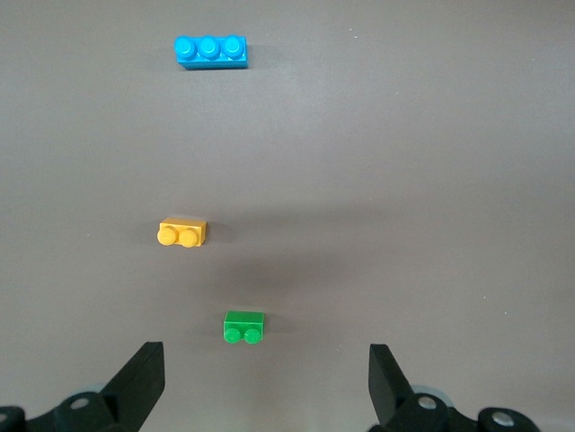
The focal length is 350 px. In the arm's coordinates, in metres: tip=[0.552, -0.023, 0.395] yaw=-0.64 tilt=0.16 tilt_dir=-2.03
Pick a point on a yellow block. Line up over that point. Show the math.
Yellow block: at (186, 233)
Going straight down, the gripper lands at: (276, 198)
Offset right in the picture ~ -0.135 m
Offset up in the picture ~ -0.041 m
Picture right, in the arm's axes = (cos(yaw), sin(yaw)) = (cos(-0.64), sin(-0.64)) = (0.802, -0.597)
Picture up, in the arm's axes = (-sin(yaw), cos(yaw)) = (0.597, 0.802)
Move = offset right * picture right + offset up * picture up = -0.135 * (0.802, -0.597) + (-0.041) * (0.597, 0.802) = (-0.133, 0.048) m
New position = tip + move = (0.552, -0.023) + (-0.133, 0.048) = (0.419, 0.025) m
Distance to move = sqrt((-0.133)**2 + 0.048**2) = 0.141 m
Lined up to begin with (within 0.02 m)? 0.141 >= 0.02, so no
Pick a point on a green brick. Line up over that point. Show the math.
Green brick: at (244, 326)
Going straight down, the gripper lands at: (276, 198)
Offset right in the picture ~ -0.057 m
Offset up in the picture ~ -0.200 m
Picture right, in the arm's axes = (cos(yaw), sin(yaw)) = (cos(-0.64), sin(-0.64)) = (0.802, -0.597)
Picture up, in the arm's axes = (-sin(yaw), cos(yaw)) = (0.597, 0.802)
Move = offset right * picture right + offset up * picture up = -0.057 * (0.802, -0.597) + (-0.200) * (0.597, 0.802) = (-0.165, -0.126) m
New position = tip + move = (0.552, -0.023) + (-0.165, -0.126) = (0.387, -0.149) m
Distance to move = sqrt((-0.165)**2 + (-0.126)**2) = 0.208 m
Lined up to begin with (within 0.02 m)? 0.208 >= 0.02, so no
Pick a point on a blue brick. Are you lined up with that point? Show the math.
Blue brick: at (208, 51)
Going straight down, the gripper lands at: (276, 198)
Offset right in the picture ~ -0.084 m
Offset up in the picture ~ 0.208 m
Picture right, in the arm's axes = (cos(yaw), sin(yaw)) = (cos(-0.64), sin(-0.64)) = (0.802, -0.597)
Picture up, in the arm's axes = (-sin(yaw), cos(yaw)) = (0.597, 0.802)
Move = offset right * picture right + offset up * picture up = -0.084 * (0.802, -0.597) + 0.208 * (0.597, 0.802) = (0.057, 0.217) m
New position = tip + move = (0.552, -0.023) + (0.057, 0.217) = (0.609, 0.194) m
Distance to move = sqrt(0.057**2 + 0.217**2) = 0.224 m
Lined up (within 0.02 m)? 0.224 >= 0.02, so no
